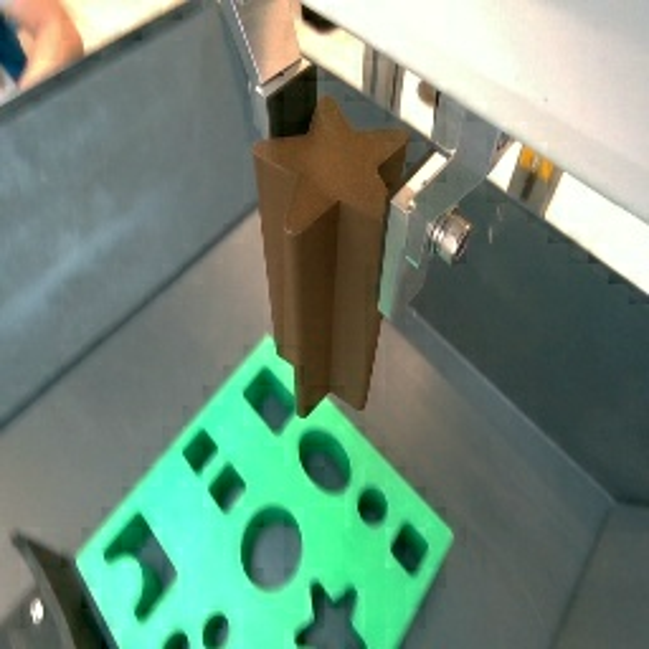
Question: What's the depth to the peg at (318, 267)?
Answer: Estimated at 5.1 in.

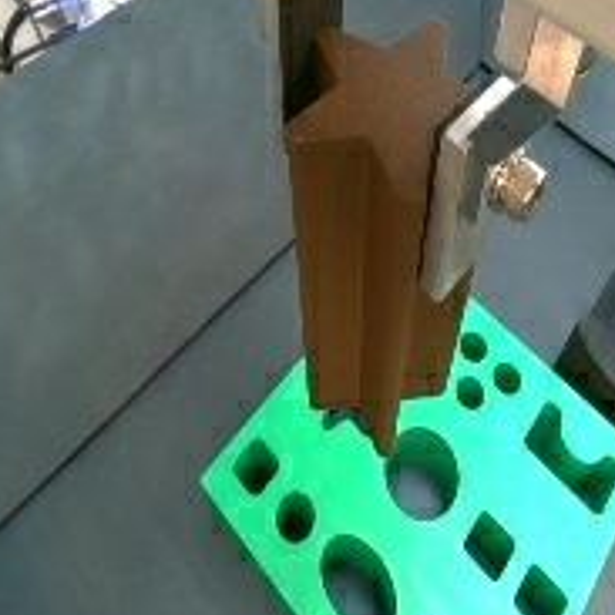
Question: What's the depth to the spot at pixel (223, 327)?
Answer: Estimated at 18.9 in.

